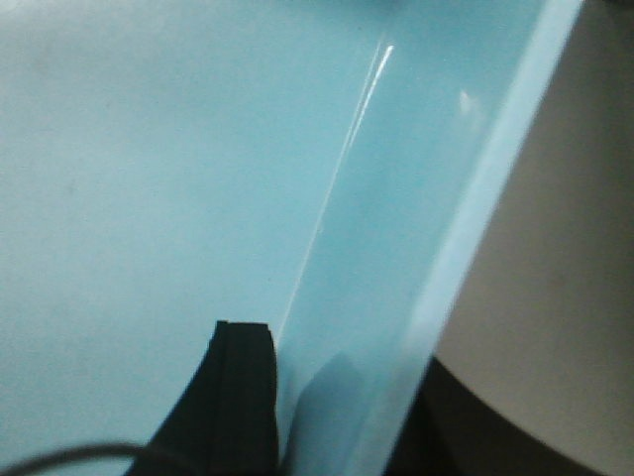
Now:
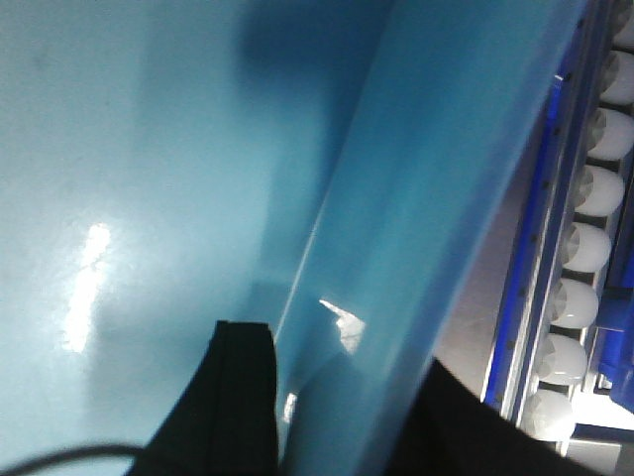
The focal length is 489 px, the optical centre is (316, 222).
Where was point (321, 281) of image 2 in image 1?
[324, 283]
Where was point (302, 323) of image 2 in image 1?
[305, 326]
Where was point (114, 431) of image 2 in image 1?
[114, 435]
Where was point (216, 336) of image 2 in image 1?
on the gripper
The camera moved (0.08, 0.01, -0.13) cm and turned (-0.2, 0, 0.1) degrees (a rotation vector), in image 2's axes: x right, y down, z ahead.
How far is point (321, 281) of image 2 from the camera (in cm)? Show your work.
Same point in image 1: (324, 283)
Lens distortion: small
With the camera's turn undone = (324, 283) rotated by (0.2, 0, -0.1) degrees = (324, 281)
Disparity in x = 324 - 321 = 3 px, too small to triangulate
Depth ≈ 14.0 cm
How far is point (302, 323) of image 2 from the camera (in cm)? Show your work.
Same point in image 1: (305, 326)
Lens distortion: small
With the camera's turn undone = (305, 326) rotated by (0.2, 0, -0.1) degrees = (305, 324)
Disparity in x = 305 - 302 = 3 px, too small to triangulate
Depth ≈ 14.6 cm
